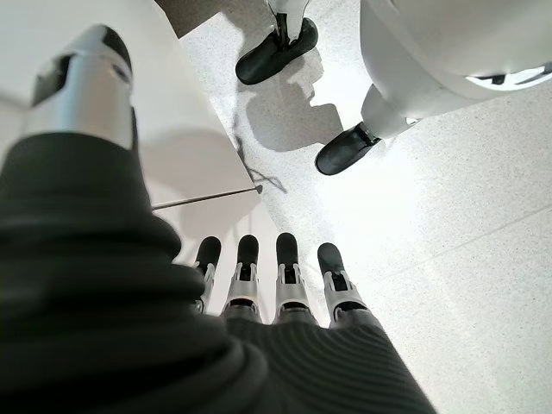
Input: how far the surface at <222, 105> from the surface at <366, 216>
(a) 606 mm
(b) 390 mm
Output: (b)
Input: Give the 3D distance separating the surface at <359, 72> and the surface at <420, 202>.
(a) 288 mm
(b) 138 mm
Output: (a)
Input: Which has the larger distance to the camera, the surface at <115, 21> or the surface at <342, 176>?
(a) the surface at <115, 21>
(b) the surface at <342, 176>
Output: (b)
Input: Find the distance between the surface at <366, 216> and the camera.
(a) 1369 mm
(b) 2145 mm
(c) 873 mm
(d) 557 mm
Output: (d)
